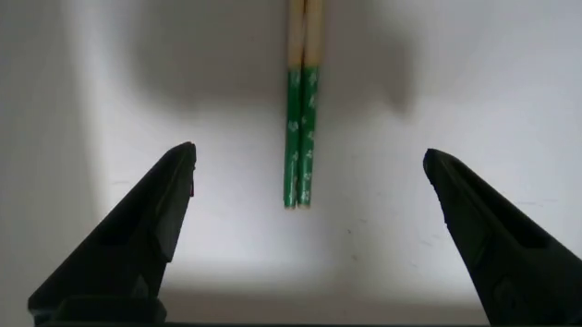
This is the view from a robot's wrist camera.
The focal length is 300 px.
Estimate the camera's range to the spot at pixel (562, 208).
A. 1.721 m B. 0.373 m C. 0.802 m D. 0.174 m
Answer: D
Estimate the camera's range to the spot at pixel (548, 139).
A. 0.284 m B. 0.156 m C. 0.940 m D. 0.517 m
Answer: B
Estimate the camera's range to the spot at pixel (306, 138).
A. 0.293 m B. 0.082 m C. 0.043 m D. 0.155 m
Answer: D
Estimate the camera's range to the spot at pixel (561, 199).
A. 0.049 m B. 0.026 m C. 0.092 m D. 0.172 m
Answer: D
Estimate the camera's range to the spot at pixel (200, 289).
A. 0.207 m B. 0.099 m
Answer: A
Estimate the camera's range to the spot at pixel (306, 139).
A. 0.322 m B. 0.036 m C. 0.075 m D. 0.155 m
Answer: D
